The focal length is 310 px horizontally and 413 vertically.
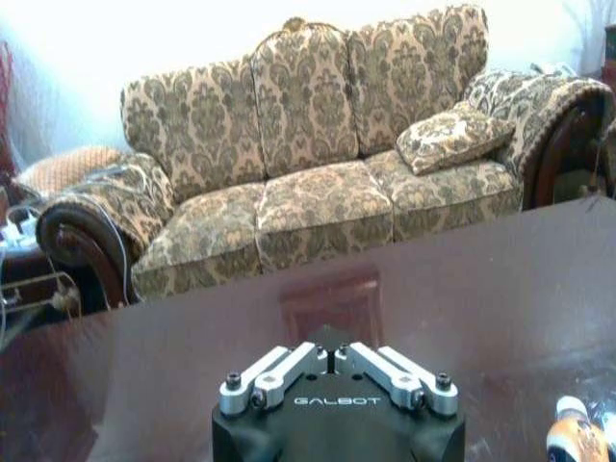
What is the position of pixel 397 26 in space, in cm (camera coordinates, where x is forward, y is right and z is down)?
(164.7, 45.6, -82.8)

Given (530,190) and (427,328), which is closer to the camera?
(427,328)

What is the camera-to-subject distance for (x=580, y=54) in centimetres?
201.8

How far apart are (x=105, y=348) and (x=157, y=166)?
111.5cm

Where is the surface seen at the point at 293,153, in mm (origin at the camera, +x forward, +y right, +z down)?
(1724, -97, -339)

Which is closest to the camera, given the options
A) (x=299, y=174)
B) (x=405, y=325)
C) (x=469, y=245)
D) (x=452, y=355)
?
(x=452, y=355)

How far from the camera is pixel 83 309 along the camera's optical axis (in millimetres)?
1367

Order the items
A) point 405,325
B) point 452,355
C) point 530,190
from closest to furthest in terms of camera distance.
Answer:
1. point 452,355
2. point 405,325
3. point 530,190

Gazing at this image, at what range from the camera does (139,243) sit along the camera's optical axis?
4.238ft

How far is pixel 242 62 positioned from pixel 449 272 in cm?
141.6

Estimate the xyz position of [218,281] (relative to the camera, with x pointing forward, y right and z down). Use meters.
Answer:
(1.258, -0.369, 0.138)

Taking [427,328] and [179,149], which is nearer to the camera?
[427,328]

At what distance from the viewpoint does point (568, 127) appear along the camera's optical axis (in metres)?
1.19

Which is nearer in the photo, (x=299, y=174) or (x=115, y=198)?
(x=115, y=198)

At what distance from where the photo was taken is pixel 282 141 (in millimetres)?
1718

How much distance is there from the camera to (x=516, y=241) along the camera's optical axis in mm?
786

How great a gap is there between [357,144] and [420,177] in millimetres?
497

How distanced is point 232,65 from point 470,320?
152.9 cm

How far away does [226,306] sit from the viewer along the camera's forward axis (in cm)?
79.5

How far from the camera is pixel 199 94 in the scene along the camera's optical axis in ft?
5.48

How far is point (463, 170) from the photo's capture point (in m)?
1.29

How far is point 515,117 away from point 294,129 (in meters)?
1.03

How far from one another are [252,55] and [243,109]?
9.11 inches
